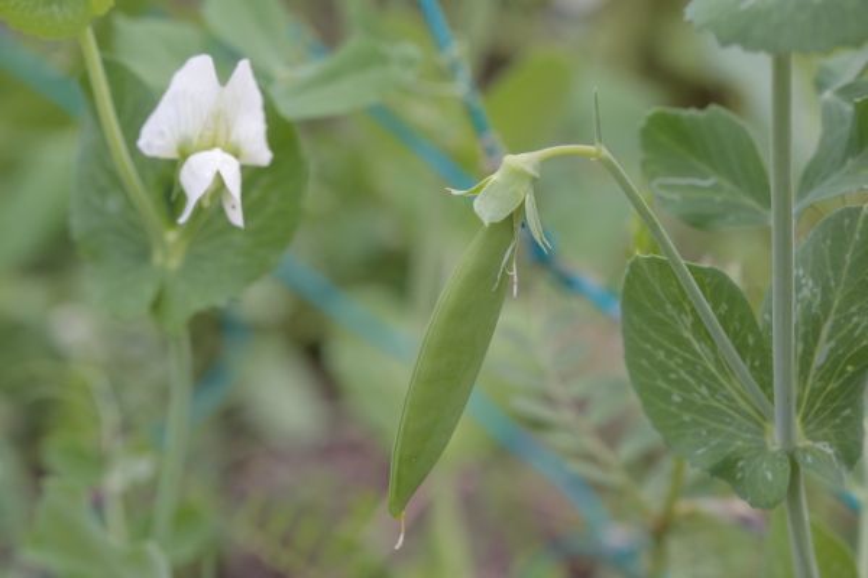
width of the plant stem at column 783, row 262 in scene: 0.5 centimetres
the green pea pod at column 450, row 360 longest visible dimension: 6.3 centimetres
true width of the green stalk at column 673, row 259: 0.2 centimetres
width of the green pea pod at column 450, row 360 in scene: 1.2 centimetres
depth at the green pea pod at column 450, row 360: 37.1 centimetres
